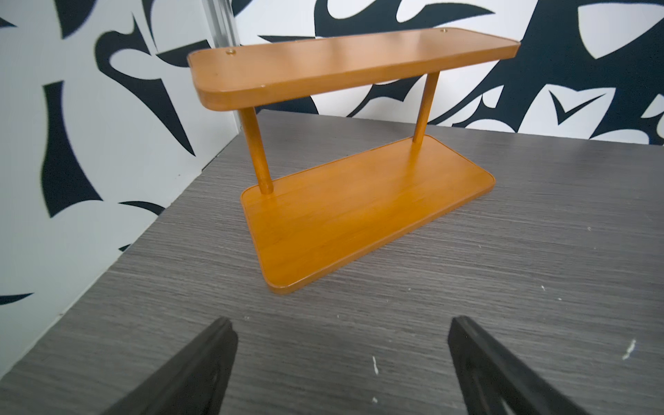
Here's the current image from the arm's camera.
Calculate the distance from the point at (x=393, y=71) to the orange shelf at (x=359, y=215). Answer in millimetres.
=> 131 mm
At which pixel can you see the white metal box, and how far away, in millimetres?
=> I can't see the white metal box here.
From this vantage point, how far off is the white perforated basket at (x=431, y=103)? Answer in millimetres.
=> I can't answer that: there isn't a white perforated basket in the photo.
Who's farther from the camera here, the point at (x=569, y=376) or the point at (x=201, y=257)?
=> the point at (x=201, y=257)
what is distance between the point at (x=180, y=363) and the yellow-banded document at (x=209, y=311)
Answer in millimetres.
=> No yellow-banded document in view, so I can't say.
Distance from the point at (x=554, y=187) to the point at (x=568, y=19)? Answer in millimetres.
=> 231 mm
